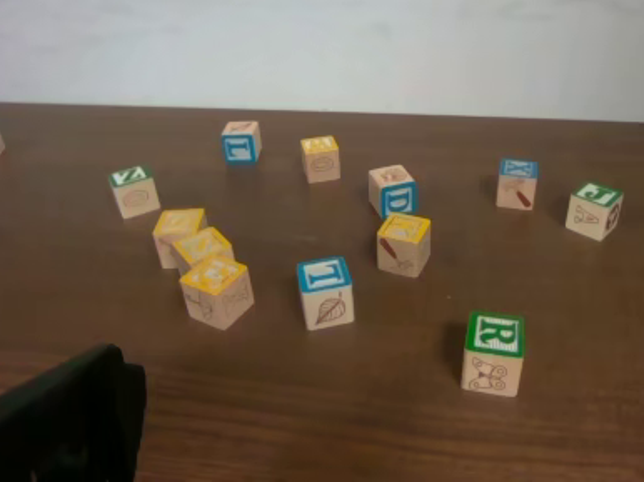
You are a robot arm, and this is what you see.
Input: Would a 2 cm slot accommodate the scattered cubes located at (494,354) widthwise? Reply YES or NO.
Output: NO
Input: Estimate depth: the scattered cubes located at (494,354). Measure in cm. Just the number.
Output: 27.8
